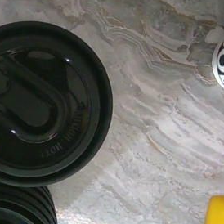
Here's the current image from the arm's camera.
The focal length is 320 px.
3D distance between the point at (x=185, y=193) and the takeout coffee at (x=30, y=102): 0.208 m.
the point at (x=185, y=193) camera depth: 0.315 m.
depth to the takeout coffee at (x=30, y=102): 0.155 m.
